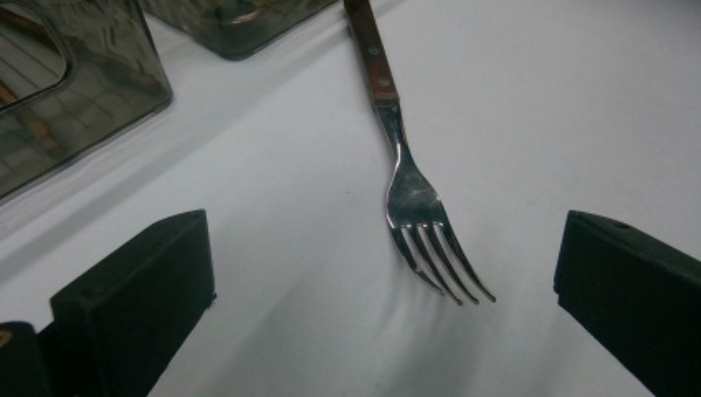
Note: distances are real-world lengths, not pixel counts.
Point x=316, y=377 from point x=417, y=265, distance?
Just about 5.2 cm.
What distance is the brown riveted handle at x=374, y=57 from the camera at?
The depth is 18.8 cm.
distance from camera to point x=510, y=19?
It's roughly 24.4 cm from the lens.
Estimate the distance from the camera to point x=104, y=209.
That's 13.7 cm.
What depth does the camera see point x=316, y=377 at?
Somewhere near 11.0 cm.
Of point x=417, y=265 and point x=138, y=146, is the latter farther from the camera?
yes
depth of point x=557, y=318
It's about 12.6 cm away.
